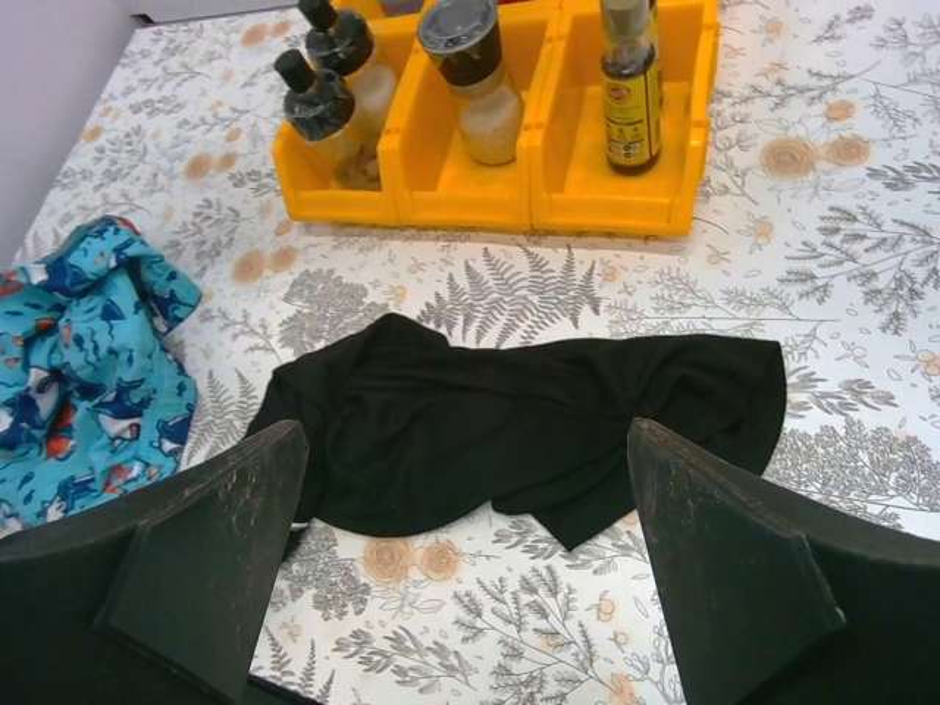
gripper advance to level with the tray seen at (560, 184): 339 mm
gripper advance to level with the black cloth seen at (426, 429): 160 mm
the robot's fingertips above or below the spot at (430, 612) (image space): above
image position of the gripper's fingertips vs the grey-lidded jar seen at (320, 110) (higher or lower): lower
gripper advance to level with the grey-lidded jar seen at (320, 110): 373 mm
